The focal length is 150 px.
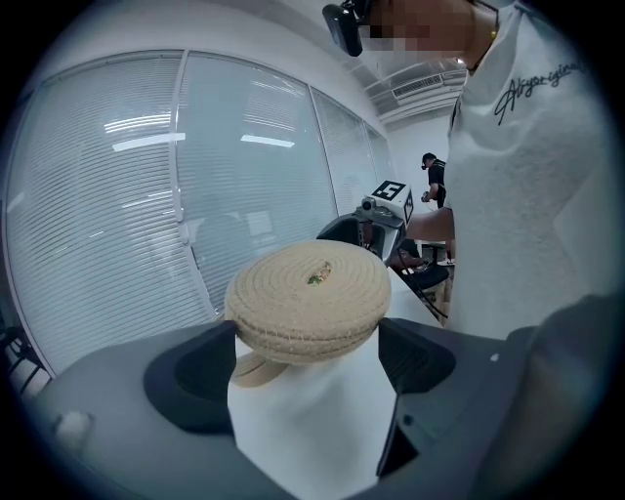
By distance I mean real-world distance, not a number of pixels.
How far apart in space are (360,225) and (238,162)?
737 mm

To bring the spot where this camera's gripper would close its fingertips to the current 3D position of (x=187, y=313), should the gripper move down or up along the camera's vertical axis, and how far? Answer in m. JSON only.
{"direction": "down", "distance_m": 0.239}

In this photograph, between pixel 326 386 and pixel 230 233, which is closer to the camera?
pixel 326 386

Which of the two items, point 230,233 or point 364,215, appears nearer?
point 364,215

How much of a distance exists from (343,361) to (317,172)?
1157 mm

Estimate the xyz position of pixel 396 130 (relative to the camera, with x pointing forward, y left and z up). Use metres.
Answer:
(2.277, -1.741, 2.459)

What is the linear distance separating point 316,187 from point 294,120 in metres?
0.547

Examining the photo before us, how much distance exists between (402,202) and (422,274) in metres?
1.142

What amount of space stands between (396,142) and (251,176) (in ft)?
10.437

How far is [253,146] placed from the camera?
70.8 cm

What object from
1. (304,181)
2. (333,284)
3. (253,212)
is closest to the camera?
(333,284)

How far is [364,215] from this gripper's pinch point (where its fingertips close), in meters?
0.238

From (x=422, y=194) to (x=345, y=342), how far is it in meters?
3.300

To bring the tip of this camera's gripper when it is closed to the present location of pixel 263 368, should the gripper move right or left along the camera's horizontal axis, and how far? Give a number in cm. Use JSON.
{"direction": "left", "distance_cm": 8.6}

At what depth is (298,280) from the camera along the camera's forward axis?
0.321 feet

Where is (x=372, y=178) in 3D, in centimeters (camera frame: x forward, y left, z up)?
(174.6, -79.4, 94.4)

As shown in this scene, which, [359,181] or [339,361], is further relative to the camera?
[359,181]

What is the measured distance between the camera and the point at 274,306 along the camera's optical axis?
79 mm

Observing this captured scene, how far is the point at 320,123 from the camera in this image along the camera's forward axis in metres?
1.070

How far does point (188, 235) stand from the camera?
530 mm

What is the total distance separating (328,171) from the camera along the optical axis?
3.752 ft

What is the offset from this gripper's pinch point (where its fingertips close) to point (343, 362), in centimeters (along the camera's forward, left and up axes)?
(10.8, -4.6, -14.5)

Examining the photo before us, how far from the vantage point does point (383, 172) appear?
6.761 feet

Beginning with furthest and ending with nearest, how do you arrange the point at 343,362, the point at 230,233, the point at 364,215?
the point at 230,233 → the point at 364,215 → the point at 343,362

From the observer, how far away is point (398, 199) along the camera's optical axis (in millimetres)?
236

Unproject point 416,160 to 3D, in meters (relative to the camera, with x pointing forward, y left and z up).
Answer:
(2.248, -2.027, 1.737)

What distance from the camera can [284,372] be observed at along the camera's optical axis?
21.4cm
